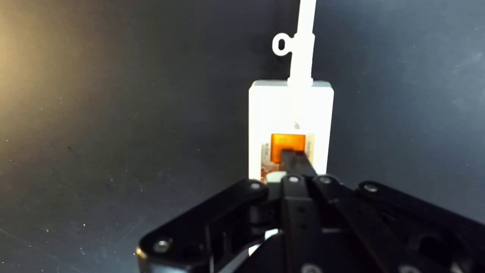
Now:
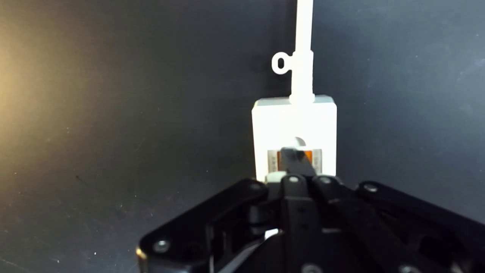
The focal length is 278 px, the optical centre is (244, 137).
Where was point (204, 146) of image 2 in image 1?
[198, 125]
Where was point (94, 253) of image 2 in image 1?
[83, 224]
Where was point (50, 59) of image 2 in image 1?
[46, 26]
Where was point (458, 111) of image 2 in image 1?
[450, 105]
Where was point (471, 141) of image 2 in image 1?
[460, 135]
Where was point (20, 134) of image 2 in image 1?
[13, 101]
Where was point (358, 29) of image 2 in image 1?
[358, 15]
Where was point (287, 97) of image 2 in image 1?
[285, 80]
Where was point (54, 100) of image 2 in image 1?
[48, 68]
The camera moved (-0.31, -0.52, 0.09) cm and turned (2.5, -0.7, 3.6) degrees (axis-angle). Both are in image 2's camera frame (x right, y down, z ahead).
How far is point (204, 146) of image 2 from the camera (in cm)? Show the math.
Match in image 1: (198, 125)
Lens distortion: small
Without the rotation = (198, 125) rotated by (-2.5, 0.7, -3.6) degrees = (201, 140)
Disparity in y = 140 - 146 = -6 px, too small to triangulate
Depth by eye ~ 22.2 cm
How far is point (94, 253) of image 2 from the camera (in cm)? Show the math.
Match in image 1: (83, 224)
Lens distortion: small
Without the rotation = (83, 224) rotated by (-2.5, 0.7, -3.6) degrees = (91, 247)
Disparity in y = 247 - 253 = -6 px, too small to triangulate
Depth by eye ~ 27.2 cm
